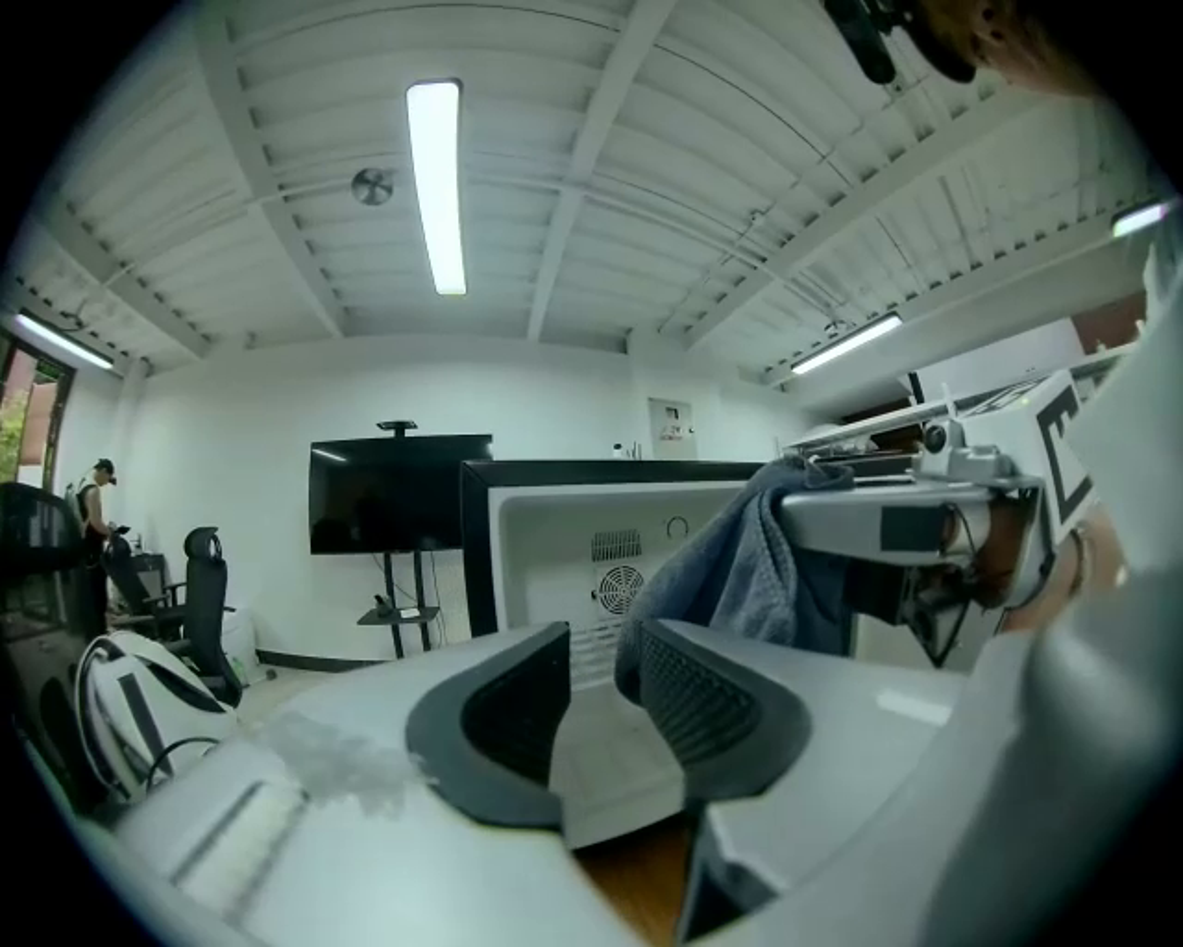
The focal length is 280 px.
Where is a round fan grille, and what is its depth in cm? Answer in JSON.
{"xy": [621, 583], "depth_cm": 44.0}
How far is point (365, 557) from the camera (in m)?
1.612
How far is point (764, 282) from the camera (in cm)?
165.9
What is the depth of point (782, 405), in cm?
319.0
